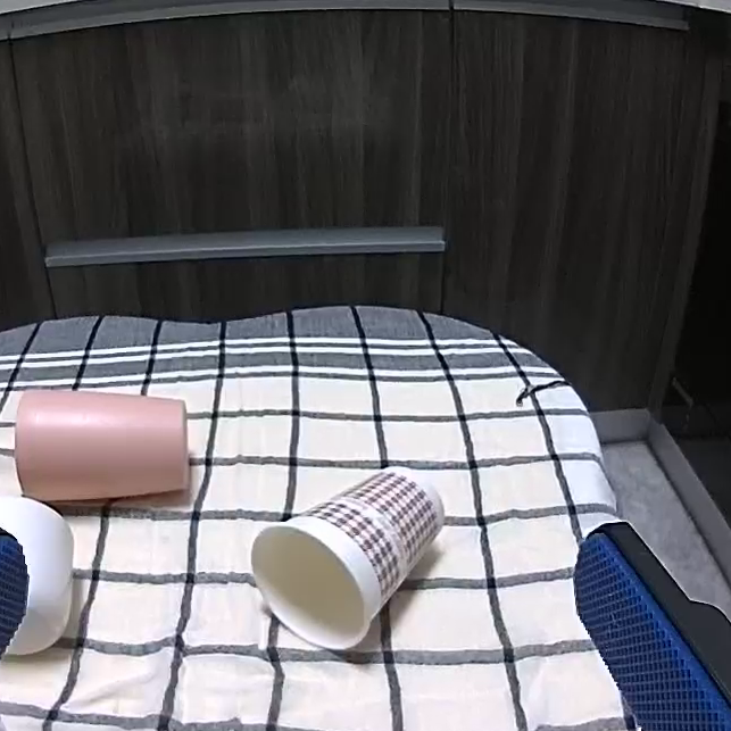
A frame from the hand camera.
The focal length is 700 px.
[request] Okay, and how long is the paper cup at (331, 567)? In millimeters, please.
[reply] My estimate is 101 millimeters.
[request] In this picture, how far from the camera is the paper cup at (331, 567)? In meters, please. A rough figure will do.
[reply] 0.31 meters, roughly.
